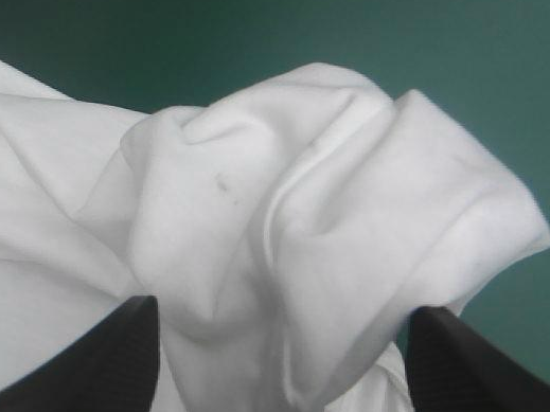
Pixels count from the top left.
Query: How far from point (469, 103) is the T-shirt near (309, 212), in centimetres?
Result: 14.8cm
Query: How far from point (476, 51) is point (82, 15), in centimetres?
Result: 19.2cm
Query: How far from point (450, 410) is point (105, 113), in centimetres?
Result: 20.9cm
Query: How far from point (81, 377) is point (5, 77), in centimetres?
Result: 22.7cm
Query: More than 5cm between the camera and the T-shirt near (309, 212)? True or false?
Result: True
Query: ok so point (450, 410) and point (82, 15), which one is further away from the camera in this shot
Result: Point (82, 15)
